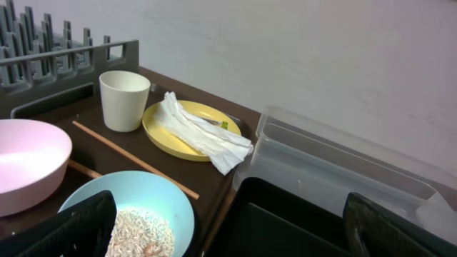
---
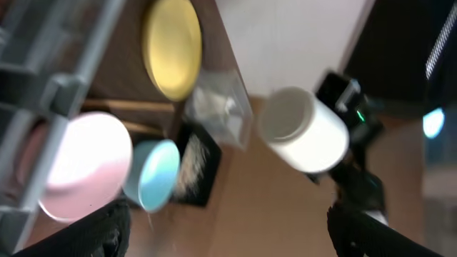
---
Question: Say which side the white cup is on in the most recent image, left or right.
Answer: Right.

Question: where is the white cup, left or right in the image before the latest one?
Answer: Left.

